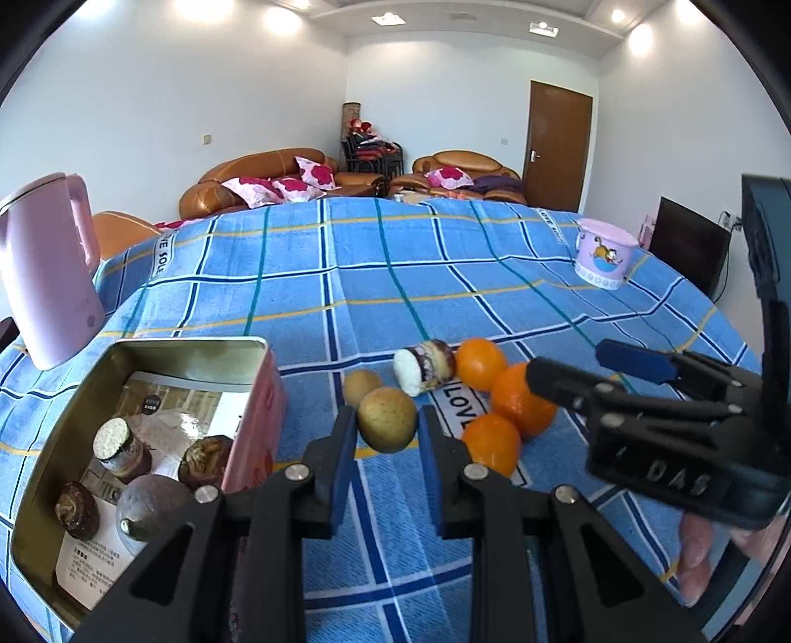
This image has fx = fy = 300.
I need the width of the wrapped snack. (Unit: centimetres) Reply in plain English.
About 4.1 cm, judging by the image.

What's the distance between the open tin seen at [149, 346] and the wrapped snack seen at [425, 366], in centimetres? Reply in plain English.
I'd say 20.2 cm.

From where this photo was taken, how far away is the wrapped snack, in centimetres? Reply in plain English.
Roughly 18.8 cm from the viewpoint.

